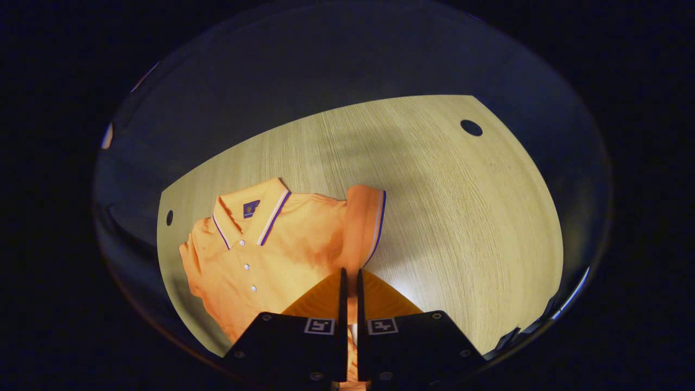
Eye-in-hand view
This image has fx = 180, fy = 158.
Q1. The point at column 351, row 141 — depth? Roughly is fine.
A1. 0.29 metres.

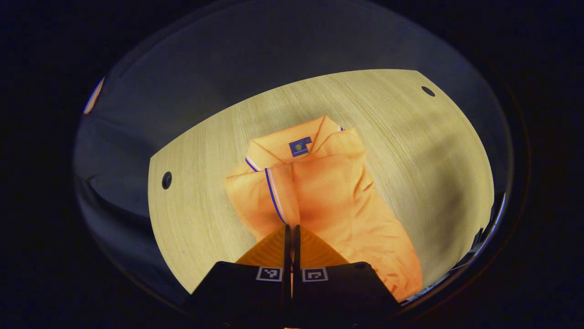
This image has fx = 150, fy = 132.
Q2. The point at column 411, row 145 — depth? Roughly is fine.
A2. 0.22 metres.

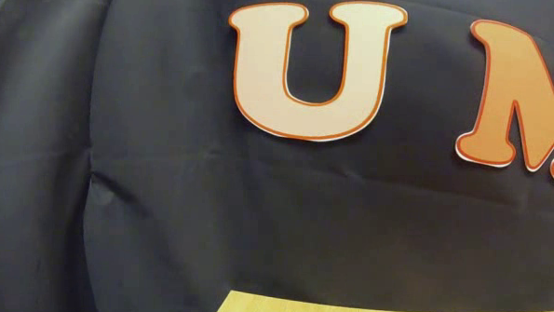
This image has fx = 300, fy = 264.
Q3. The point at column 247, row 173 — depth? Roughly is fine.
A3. 0.54 metres.

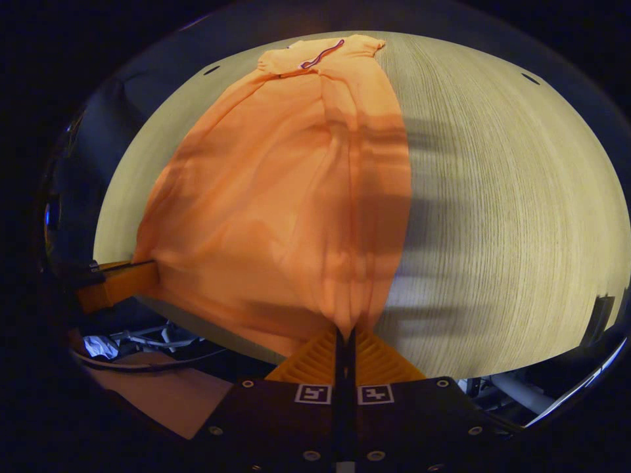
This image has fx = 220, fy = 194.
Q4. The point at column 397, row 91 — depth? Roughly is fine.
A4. 0.17 metres.

